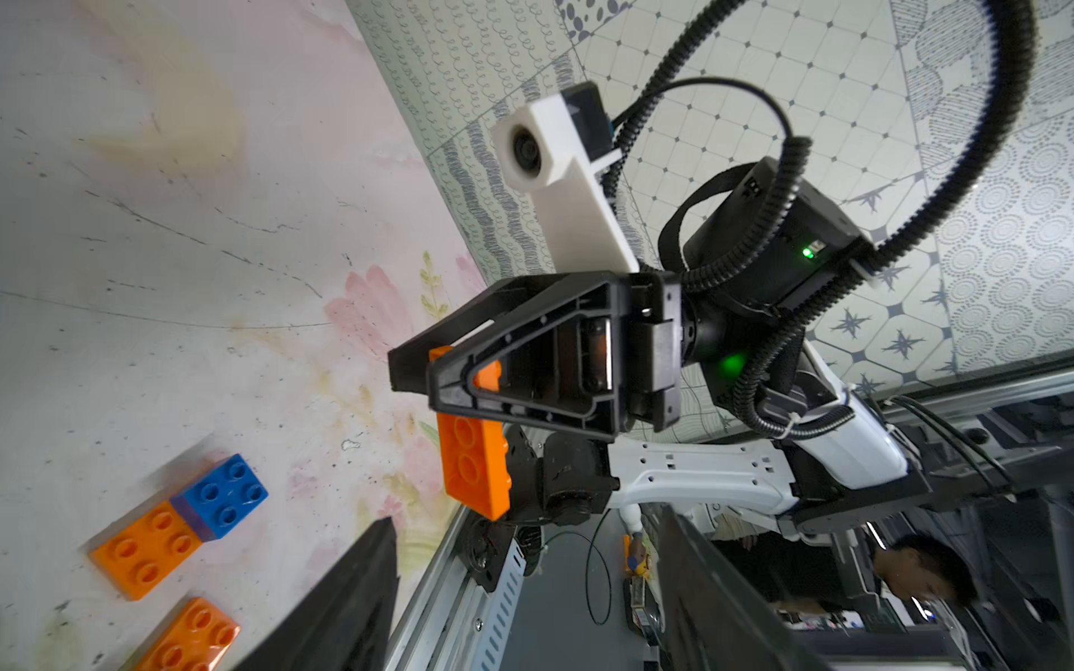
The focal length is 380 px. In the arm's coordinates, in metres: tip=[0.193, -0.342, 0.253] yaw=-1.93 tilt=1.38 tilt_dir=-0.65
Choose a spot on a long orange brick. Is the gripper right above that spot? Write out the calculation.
Long orange brick: at (472, 464)
Where the gripper would land: (132, 623)
Gap right in the picture ≈ 0.029 m
Gap up in the picture ≈ 0.041 m
Picture right, in the arm's axes = (cos(yaw), sin(yaw)) = (cos(-1.93), sin(-1.93)) = (-0.352, -0.936)
Picture up, in the arm's axes = (-sin(yaw), cos(yaw)) = (0.936, -0.352)
Move = gap right × picture right + gap up × picture up = 0.029 × (-0.352, -0.936) + 0.041 × (0.936, -0.352) = (0.028, -0.042) m
Goal = tip + move = (0.193, -0.342) + (0.028, -0.042) = (0.221, -0.384) m
Distance to move = √(0.028² + (-0.042)²) = 0.050 m
Lined up (within 0.02 m)? 0.050 ≥ 0.02, so no
